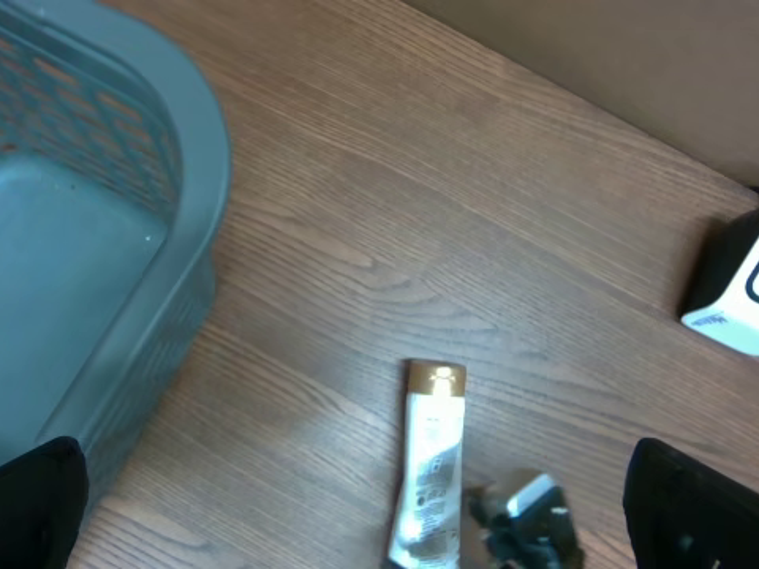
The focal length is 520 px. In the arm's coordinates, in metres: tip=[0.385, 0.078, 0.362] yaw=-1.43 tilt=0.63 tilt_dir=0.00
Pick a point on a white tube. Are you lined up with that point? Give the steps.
White tube: at (427, 516)
Where the gripper would land if lowered straight down: (303, 392)
Offset right in the image ~ 0.103 m
Offset up in the image ~ -0.097 m
Image right, in the arm's axes = (cos(yaw), sin(yaw)) = (cos(-1.43), sin(-1.43)) = (0.140, -0.990)
Image up, in the arm's axes = (-sin(yaw), cos(yaw)) = (0.990, 0.140)
Move = offset right * image right + offset up * image up = 0.103 * (0.140, -0.990) + (-0.097) * (0.990, 0.140) = (-0.082, -0.116) m
Target = tip + move = (0.385, 0.078) + (-0.082, -0.116) = (0.303, -0.038) m
Length of the move = sqrt((-0.082)**2 + (-0.116)**2) = 0.142 m
Lined up (within 0.02 m)? 0.142 >= 0.02, so no
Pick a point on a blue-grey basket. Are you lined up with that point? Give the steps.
Blue-grey basket: at (5, 354)
Where the gripper would land if lowered straight down: (303, 392)
Offset right in the image ~ -0.251 m
Offset up in the image ~ 0.030 m
Image right, in the arm's axes = (cos(yaw), sin(yaw)) = (cos(-1.43), sin(-1.43)) = (0.140, -0.990)
Image up, in the arm's axes = (-sin(yaw), cos(yaw)) = (0.990, 0.140)
Move = offset right * image right + offset up * image up = -0.251 * (0.140, -0.990) + 0.030 * (0.990, 0.140) = (-0.005, 0.253) m
Target = tip + move = (0.385, 0.078) + (-0.005, 0.253) = (0.380, 0.331) m
Length of the move = sqrt((-0.005)**2 + 0.253**2) = 0.253 m
Lined up (within 0.02 m)? 0.253 >= 0.02, so no
